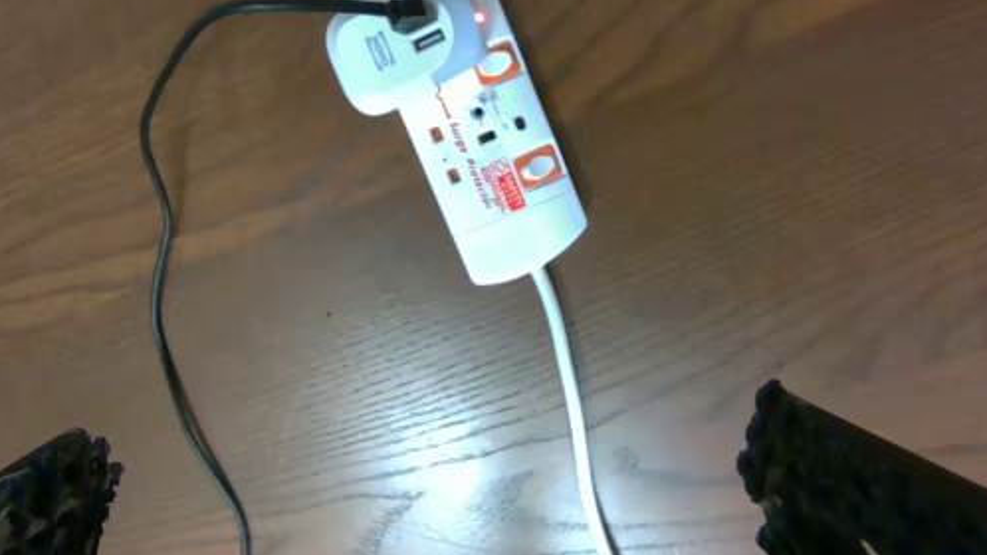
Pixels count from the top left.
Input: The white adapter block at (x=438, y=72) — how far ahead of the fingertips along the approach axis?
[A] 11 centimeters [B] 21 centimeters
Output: [B]
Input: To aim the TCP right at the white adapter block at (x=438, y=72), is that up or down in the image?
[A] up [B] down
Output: [A]
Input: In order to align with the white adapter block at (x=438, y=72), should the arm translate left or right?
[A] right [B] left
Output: [A]
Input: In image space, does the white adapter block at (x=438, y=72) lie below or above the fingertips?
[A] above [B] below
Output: [A]
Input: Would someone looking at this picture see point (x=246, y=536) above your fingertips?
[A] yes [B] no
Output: [B]
